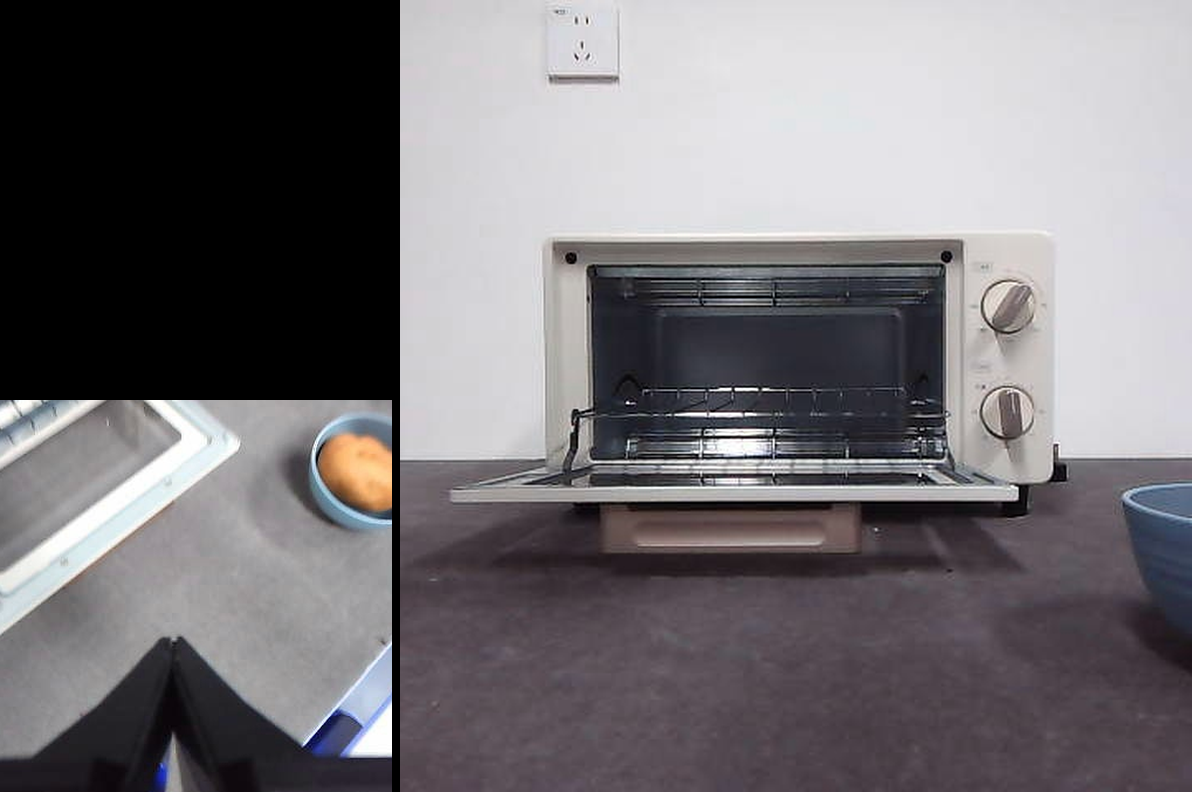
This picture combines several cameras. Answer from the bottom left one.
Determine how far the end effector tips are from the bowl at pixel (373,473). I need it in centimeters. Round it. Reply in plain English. approx 44 cm
